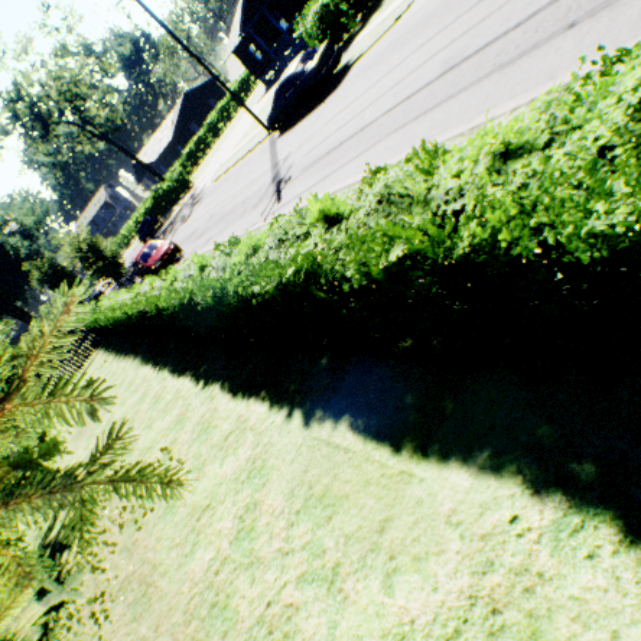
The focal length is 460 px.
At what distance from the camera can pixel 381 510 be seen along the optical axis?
14.6 feet

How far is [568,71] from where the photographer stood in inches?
274

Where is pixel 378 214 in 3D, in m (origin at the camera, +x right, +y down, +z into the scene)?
(0.50, -0.95, 4.31)

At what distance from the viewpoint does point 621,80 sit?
2.85 m

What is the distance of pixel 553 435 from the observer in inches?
148

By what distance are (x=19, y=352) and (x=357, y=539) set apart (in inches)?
136

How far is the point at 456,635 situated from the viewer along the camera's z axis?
10.8 feet

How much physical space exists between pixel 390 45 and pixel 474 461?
51.9 feet

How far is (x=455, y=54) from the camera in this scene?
10.8 metres

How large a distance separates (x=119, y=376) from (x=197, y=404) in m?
9.71

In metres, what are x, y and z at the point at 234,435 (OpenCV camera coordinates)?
(-1.46, 1.93, 7.54)

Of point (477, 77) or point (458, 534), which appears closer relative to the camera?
point (458, 534)

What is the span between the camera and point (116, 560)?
25.9 ft

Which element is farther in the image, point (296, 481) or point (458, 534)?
point (296, 481)

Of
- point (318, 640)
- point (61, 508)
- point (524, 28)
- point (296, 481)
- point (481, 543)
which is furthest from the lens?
point (524, 28)

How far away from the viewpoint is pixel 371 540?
4309mm

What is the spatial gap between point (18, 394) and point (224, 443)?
5436 mm

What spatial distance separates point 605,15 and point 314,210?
209 inches

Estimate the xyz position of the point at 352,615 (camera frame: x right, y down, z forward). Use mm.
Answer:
(269, 2576, 3950)

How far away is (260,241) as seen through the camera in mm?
6857

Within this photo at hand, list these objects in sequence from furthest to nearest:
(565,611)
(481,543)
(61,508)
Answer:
(481,543) > (565,611) > (61,508)

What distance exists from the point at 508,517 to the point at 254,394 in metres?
5.02

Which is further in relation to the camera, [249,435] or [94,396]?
[249,435]
